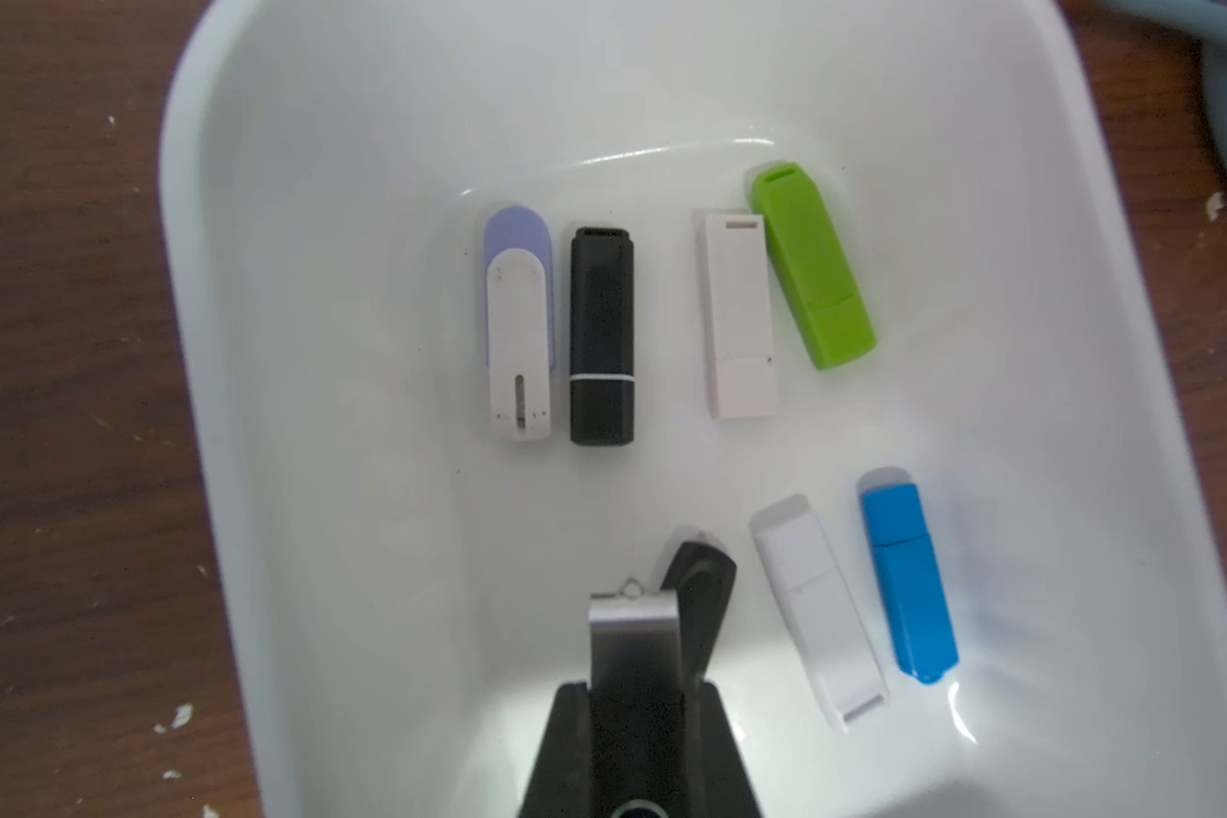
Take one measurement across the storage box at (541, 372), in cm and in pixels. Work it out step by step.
Actual span ≈ 16.7 cm
Endpoints: (186, 372), (1170, 372)
Span in the image = 1170 - 186 = 984 px
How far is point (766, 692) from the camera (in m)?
0.143
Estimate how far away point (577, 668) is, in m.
0.134
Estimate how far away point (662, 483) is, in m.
0.142
